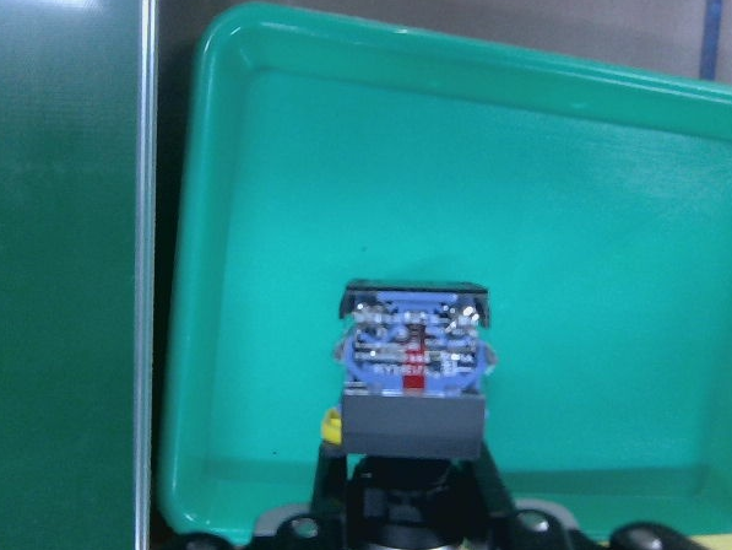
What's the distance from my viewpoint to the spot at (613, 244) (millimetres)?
About 322 millimetres.
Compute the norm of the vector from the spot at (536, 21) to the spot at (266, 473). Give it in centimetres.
It's about 27.8 centimetres.
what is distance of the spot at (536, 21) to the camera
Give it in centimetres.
Depth: 30.2 centimetres.
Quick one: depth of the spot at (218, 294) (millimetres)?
I'd say 285 millimetres.
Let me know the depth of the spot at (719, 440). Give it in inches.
I'd say 13.6 inches.
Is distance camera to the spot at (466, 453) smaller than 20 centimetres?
yes
